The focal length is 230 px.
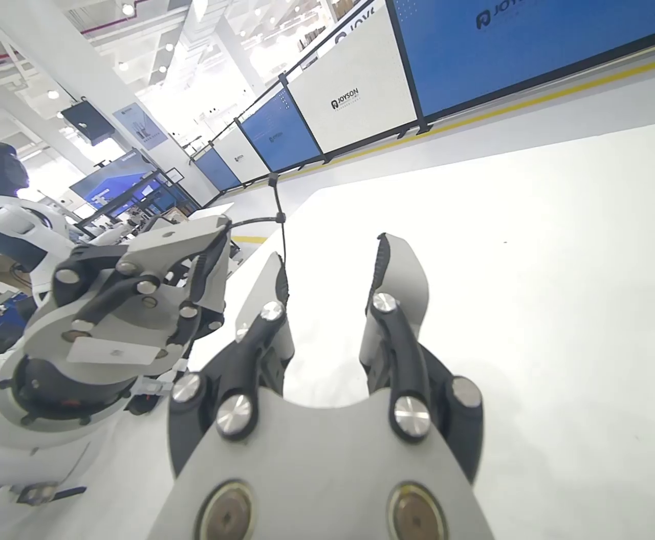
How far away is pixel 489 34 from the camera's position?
5.282 feet

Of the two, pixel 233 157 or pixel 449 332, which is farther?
pixel 233 157

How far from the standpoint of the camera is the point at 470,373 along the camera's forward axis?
0.680 ft

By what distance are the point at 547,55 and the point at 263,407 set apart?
2.525 meters

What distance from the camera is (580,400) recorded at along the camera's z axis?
0.162m

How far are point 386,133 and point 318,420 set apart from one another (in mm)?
2777

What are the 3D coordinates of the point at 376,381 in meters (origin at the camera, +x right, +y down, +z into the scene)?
(0.011, 0.043, 0.076)

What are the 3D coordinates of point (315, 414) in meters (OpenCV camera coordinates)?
(-0.007, 0.042, 0.059)

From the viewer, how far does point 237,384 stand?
63 mm

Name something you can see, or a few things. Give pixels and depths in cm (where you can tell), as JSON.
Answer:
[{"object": "counter", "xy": [511, 214], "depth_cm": 30.8}, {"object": "zip tie", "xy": [278, 218]}]

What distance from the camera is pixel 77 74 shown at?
8.801 ft

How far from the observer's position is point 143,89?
3745mm

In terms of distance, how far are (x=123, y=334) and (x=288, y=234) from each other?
0.470 m

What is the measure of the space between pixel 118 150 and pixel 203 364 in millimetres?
4633

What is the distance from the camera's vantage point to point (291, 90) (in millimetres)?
2531

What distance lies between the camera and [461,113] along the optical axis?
2.070 meters

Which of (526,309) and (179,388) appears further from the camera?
(526,309)

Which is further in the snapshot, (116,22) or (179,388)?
(116,22)
